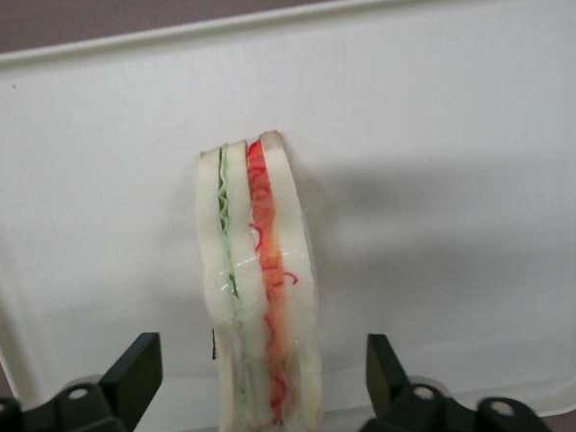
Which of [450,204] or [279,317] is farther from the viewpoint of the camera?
[450,204]

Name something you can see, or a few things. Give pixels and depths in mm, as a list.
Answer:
- sandwich [258, 295]: 161 mm
- tray [449, 178]: 218 mm

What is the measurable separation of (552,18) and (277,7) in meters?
0.14

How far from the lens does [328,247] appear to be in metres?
0.23

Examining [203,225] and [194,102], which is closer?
[203,225]

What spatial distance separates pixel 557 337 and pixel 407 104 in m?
0.18

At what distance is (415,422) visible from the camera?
0.305 ft

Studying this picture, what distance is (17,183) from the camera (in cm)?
21.8

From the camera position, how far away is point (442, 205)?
0.22 m

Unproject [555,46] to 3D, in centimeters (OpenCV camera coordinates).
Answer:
(14.4, -9.2, 20.1)

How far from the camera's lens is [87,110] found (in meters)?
0.21

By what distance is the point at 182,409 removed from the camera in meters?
0.25

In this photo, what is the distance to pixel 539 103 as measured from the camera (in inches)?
8.20

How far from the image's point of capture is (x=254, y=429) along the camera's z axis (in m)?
0.16

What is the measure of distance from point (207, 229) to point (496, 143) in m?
0.17

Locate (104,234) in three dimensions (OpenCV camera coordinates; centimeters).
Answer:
(-10.9, 1.1, 22.5)

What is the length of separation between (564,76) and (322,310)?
19.2cm

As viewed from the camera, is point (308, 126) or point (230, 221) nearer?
point (230, 221)
